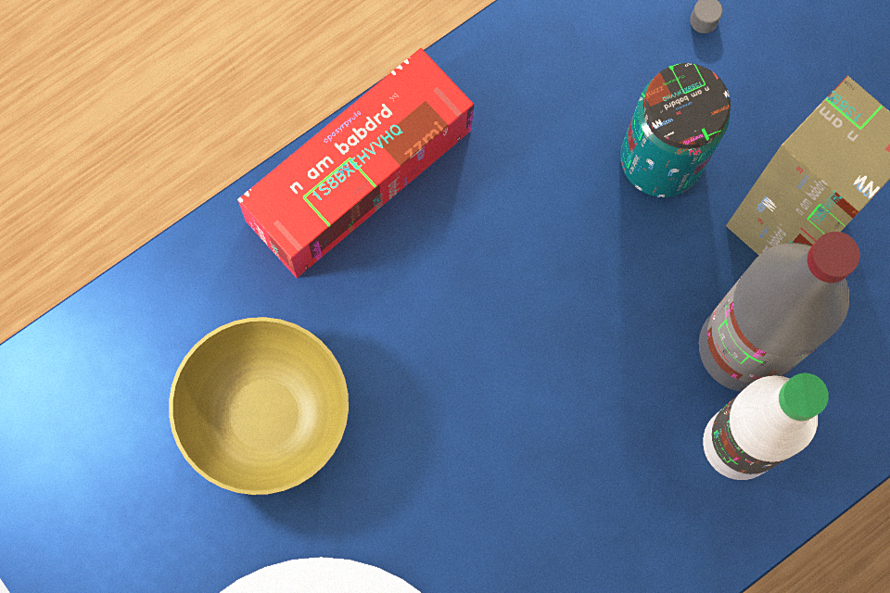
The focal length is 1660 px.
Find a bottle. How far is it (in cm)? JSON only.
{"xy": [765, 424], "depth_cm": 117.0}
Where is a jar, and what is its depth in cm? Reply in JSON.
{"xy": [675, 130], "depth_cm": 125.0}
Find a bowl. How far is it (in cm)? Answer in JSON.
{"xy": [259, 406], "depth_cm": 133.3}
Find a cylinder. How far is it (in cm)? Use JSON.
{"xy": [705, 16], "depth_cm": 139.4}
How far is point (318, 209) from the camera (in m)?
1.306
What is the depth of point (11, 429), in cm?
132.9
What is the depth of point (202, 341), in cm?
129.7
